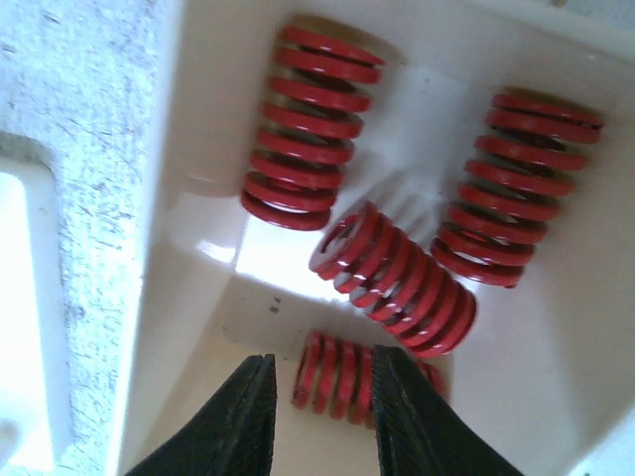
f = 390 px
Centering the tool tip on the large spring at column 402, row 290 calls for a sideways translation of 2.4 cm right.
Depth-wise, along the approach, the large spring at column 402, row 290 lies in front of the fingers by 2.4 cm.
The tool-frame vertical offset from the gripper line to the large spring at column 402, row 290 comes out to 0.7 cm up.
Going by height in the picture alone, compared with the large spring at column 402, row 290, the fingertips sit lower.
